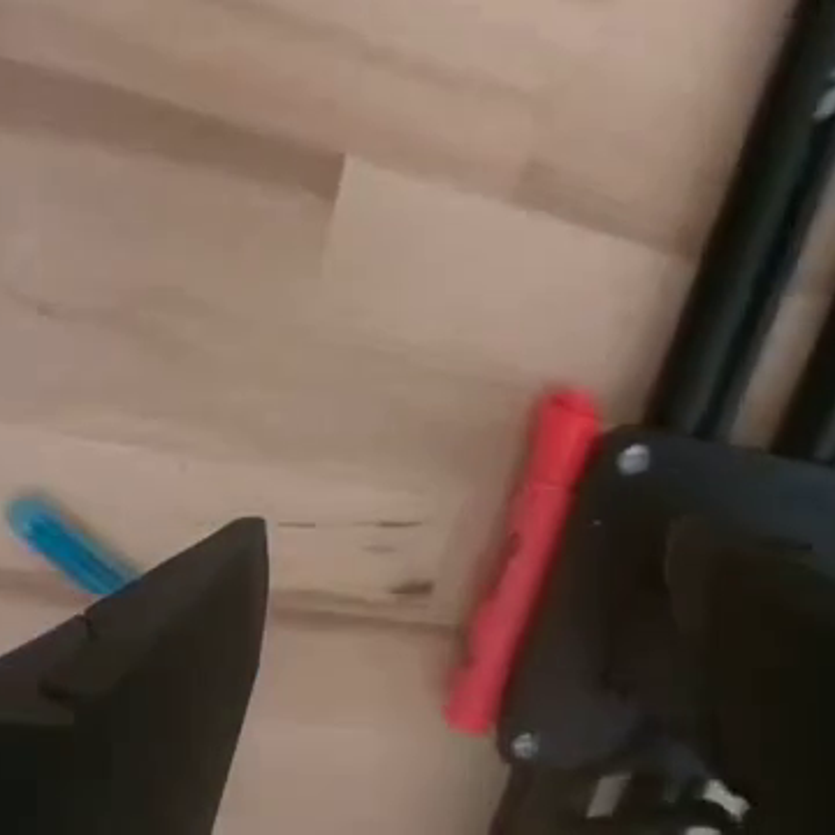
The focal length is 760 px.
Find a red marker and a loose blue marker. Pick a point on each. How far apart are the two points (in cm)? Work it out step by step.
Red marker: at (513, 571), depth ≈ 24.2 cm
Loose blue marker: at (66, 541), depth ≈ 21.7 cm
Offset across the image ≈ 13.4 cm
Depth offset = 24.2 - 21.7 = 2.5 cm
Distance = sqrt(offset across the image^2 + depth offset^2) = sqrt(13.4^2 + 2.5^2) = 13.6 cm
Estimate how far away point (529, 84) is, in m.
0.210
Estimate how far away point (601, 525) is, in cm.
23.4
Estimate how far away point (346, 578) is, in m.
0.247
